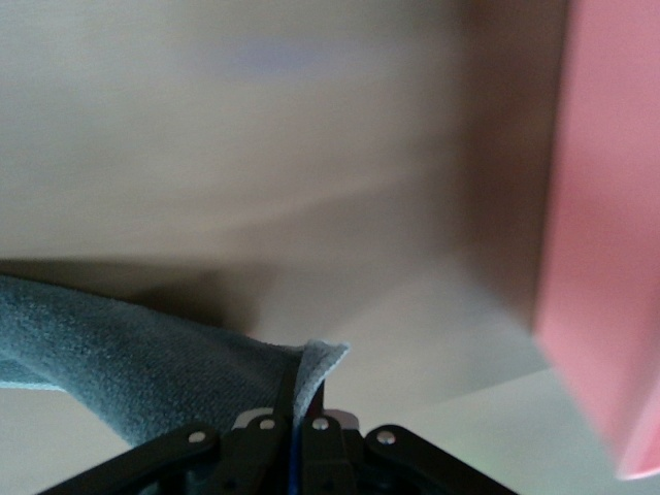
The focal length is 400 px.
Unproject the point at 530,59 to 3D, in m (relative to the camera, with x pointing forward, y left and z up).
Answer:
(0.193, -0.097, 0.093)

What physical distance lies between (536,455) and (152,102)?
49.0 cm

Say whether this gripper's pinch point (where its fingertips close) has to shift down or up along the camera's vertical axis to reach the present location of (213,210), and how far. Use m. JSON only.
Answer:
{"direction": "up", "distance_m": 0.079}

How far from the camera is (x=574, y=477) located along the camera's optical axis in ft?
1.601

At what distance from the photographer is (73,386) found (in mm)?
184

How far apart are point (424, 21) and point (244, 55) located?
0.263 ft

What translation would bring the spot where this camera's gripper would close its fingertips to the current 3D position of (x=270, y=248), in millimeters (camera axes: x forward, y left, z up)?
(59, 24, 60)

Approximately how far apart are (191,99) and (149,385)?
125mm

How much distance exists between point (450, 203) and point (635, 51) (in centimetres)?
10.4

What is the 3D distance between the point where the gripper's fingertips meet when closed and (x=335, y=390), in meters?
0.145

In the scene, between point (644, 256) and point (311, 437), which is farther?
point (644, 256)

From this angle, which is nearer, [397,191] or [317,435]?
[317,435]

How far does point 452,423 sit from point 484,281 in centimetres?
16.4

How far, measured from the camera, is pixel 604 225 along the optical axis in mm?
196

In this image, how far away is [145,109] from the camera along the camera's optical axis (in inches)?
6.78

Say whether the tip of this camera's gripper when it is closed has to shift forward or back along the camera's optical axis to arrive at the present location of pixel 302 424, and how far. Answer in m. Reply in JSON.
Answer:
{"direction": "back", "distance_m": 0.044}

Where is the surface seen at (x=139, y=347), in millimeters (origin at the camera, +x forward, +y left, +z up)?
(184, 90, -46)

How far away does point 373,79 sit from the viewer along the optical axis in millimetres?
184

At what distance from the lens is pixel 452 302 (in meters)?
0.274

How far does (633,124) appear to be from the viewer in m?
0.163

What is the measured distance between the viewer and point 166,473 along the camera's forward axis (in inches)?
3.81

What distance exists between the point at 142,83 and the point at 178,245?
81mm

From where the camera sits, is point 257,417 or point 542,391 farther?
point 542,391

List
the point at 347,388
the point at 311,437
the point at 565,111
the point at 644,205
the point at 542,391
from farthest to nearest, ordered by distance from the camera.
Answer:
the point at 542,391 → the point at 347,388 → the point at 565,111 → the point at 644,205 → the point at 311,437

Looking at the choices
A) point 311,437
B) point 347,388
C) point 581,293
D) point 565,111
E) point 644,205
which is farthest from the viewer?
point 347,388

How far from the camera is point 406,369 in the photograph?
30.4cm

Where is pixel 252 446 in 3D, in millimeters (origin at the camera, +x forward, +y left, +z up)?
(106, 22, -53)
